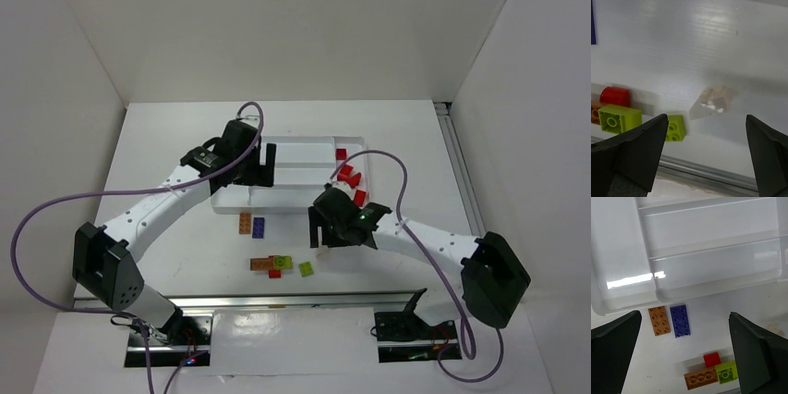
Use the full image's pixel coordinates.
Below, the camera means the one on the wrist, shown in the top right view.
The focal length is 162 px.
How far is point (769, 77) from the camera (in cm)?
18.4
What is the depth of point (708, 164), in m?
0.248
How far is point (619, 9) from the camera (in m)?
0.188
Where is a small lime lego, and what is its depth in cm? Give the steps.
Pixel: (675, 127)
Opposite edges: (676, 115), (676, 141)
Size in pixels = 141 - 115 = 26 px
True size: about 3.5 cm
Depth = focal length * true size / size in pixels = 162 * 3.5 / 26 = 21.8 cm
